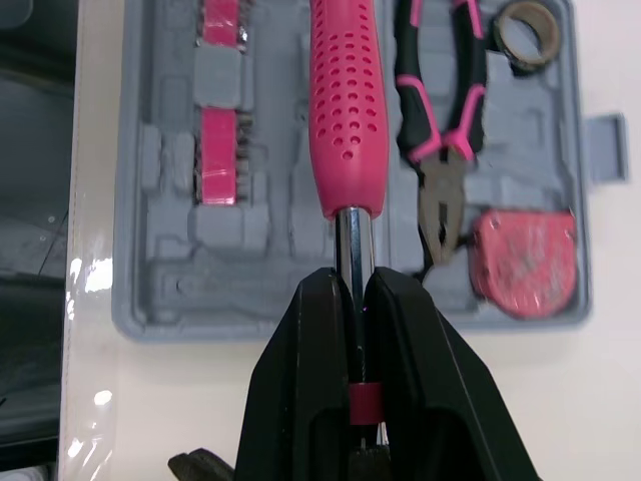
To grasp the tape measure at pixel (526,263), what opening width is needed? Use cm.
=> Close to 5.6cm.
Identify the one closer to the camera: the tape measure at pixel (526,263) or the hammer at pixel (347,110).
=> That would be the hammer.
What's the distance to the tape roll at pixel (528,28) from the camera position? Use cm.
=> The tape roll at pixel (528,28) sits about 22.5cm away.
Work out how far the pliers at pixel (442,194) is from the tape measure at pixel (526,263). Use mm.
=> Best guess: 55mm.
